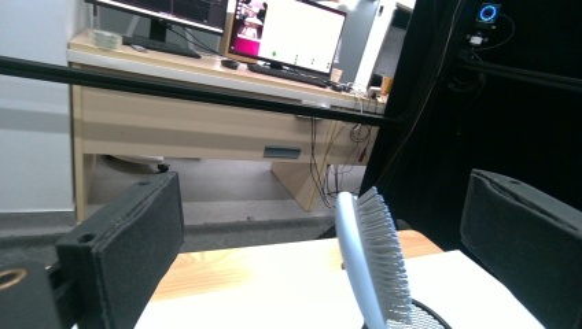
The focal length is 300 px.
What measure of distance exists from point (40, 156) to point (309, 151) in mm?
1173

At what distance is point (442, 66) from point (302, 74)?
0.754 metres

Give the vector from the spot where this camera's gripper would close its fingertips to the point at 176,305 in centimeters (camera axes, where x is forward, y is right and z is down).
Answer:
(21.8, -13.9, 15.0)

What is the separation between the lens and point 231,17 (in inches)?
60.68

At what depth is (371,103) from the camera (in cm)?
165.3

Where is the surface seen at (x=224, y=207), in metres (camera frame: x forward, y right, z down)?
(1.677, -0.379, 0.243)

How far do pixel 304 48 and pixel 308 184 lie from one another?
789 mm

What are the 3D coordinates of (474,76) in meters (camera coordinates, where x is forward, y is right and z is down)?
(1.299, 0.800, -0.389)

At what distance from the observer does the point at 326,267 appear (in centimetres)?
47.5

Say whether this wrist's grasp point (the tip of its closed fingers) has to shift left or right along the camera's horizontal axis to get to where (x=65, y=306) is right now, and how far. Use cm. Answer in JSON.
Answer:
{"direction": "left", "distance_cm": 5.1}

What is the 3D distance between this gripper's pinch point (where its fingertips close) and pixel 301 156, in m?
1.538

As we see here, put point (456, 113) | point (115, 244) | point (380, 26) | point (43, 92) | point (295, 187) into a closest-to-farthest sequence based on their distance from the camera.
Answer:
point (115, 244)
point (43, 92)
point (456, 113)
point (295, 187)
point (380, 26)

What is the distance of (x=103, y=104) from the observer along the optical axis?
1.141 m

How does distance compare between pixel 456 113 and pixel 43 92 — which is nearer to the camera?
pixel 43 92

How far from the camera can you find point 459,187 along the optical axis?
1395 millimetres

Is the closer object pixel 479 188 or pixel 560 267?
pixel 560 267

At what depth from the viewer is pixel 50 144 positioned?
109.2 cm

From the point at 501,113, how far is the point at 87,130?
5.506 ft

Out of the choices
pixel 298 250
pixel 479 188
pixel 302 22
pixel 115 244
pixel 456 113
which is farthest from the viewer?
pixel 302 22

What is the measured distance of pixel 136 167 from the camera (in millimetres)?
1820

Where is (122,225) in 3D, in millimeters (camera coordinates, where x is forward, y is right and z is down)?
(64, -37, 13)

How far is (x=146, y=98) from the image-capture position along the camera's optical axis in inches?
46.85

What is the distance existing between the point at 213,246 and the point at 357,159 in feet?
3.197

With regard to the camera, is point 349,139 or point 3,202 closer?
point 3,202

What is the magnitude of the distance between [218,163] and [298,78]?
0.912 meters

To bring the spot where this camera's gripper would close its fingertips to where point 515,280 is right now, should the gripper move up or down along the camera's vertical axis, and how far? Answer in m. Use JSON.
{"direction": "down", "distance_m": 0.022}

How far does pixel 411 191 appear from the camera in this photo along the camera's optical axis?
1.577m
